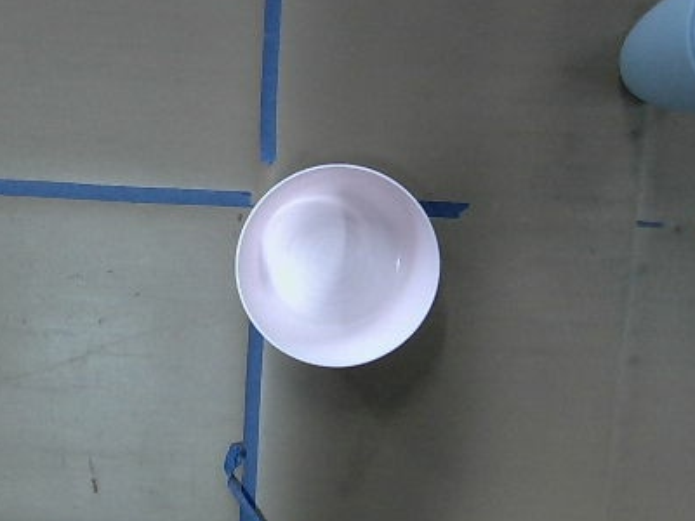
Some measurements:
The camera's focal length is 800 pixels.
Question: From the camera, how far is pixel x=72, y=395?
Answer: About 0.510 m

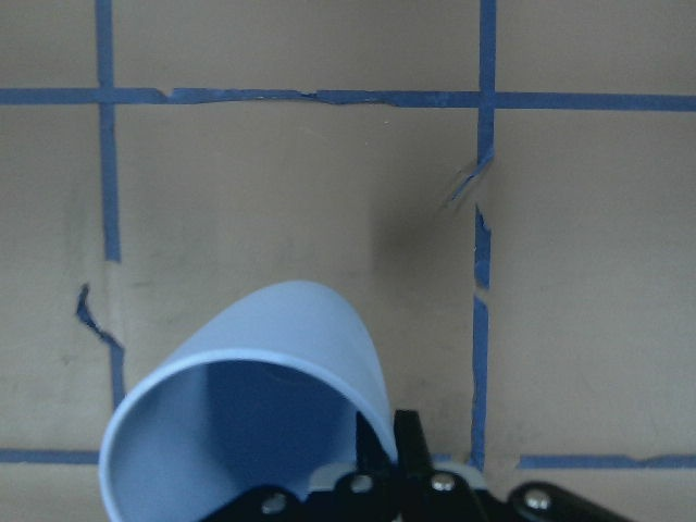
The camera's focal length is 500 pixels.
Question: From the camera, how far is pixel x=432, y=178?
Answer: About 0.315 m

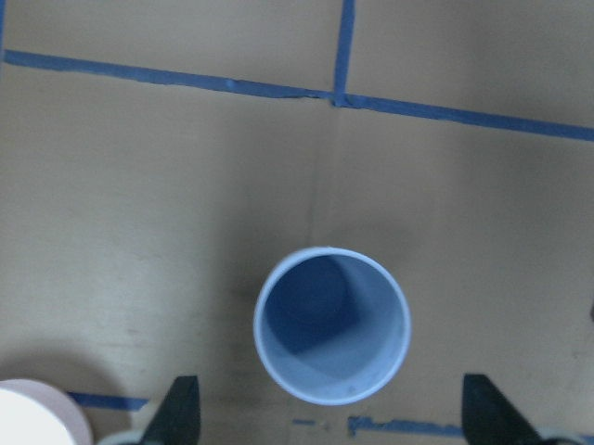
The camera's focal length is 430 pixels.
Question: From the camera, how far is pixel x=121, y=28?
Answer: About 0.301 m

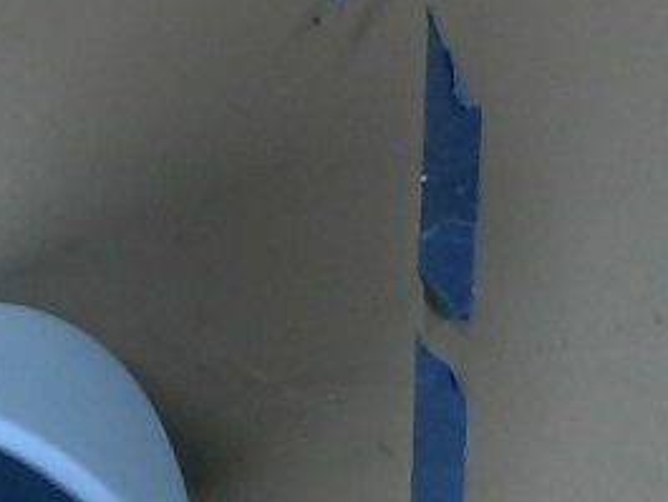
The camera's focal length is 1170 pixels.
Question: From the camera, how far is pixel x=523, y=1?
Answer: About 0.210 m

